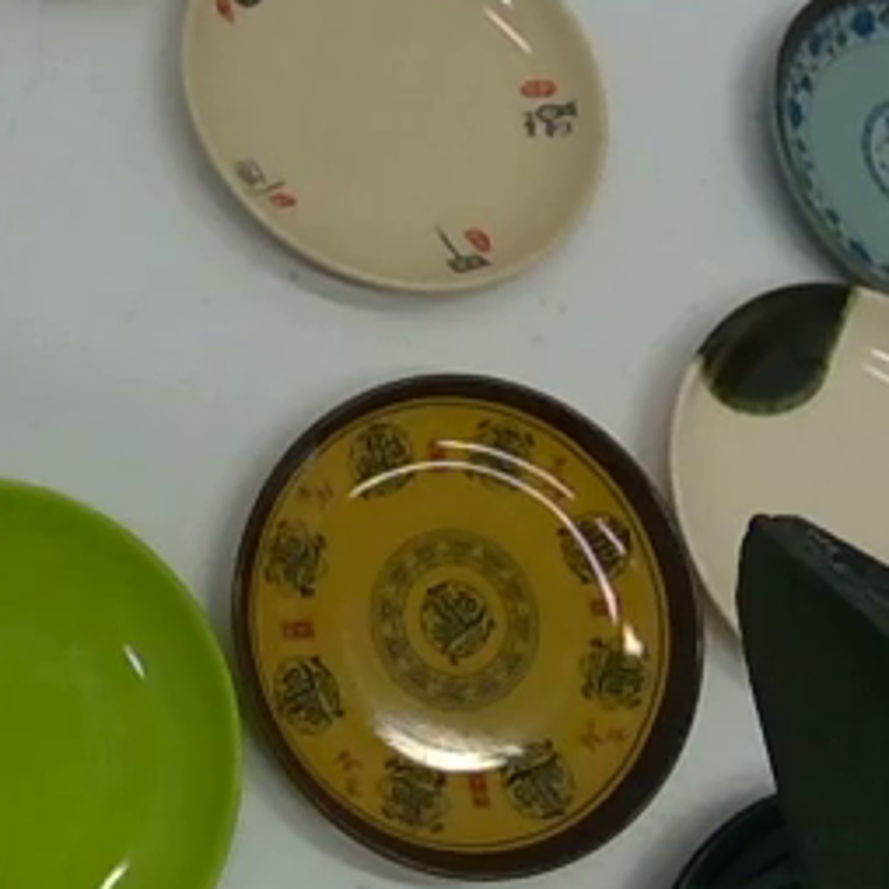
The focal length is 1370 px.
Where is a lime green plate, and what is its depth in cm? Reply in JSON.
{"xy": [57, 810], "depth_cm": 36.6}
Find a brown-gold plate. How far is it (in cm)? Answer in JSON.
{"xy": [460, 586], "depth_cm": 41.9}
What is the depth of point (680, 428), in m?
0.457
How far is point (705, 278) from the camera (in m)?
0.487
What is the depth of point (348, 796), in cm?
38.5
